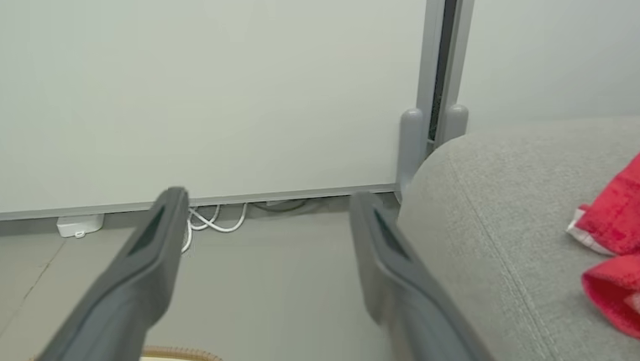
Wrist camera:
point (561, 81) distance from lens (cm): 76.1
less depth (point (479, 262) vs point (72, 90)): point (479, 262)
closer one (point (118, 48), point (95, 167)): point (118, 48)
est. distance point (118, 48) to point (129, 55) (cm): 2.0
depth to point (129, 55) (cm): 65.6
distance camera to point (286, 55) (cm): 68.7
